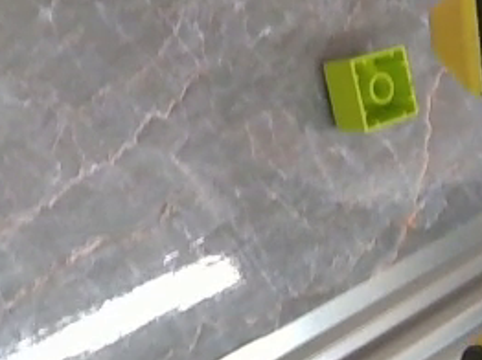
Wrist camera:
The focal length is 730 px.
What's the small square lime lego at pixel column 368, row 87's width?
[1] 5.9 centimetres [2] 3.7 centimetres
2

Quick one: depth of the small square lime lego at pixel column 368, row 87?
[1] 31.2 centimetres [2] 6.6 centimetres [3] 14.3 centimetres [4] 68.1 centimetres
1

